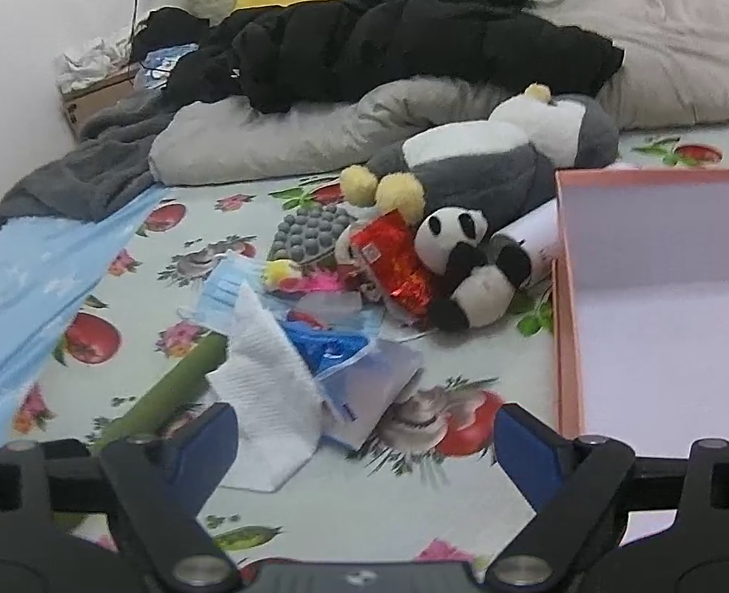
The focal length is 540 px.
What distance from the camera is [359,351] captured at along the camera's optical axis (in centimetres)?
39.2

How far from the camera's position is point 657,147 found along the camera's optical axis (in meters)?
0.660

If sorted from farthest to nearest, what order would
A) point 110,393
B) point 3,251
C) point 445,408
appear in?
point 3,251, point 110,393, point 445,408

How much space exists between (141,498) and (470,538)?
301 mm

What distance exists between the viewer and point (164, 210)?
0.757 metres

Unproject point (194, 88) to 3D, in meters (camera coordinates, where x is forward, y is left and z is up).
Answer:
(1.007, 0.341, 0.417)

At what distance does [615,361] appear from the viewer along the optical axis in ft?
1.321

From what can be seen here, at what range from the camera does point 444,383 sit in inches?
17.25

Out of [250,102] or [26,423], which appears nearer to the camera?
[26,423]

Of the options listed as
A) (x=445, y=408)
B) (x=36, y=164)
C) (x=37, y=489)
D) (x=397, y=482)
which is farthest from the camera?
(x=36, y=164)

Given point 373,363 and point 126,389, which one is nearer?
point 373,363

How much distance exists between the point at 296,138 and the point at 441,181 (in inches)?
13.89

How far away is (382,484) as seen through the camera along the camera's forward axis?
0.373m

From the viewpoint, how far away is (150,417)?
0.437m

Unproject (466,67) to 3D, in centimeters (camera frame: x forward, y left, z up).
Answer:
(68.4, -13.8, 30.8)

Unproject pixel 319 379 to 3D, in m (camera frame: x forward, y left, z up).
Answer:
(0.388, 0.032, -0.059)

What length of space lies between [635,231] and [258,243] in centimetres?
42.5

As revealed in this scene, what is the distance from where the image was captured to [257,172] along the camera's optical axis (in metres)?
0.786

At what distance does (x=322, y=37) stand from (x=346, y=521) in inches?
27.72

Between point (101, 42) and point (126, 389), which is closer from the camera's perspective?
point (126, 389)

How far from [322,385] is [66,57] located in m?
1.894

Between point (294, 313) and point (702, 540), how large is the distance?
468 mm

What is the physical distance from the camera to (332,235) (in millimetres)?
560
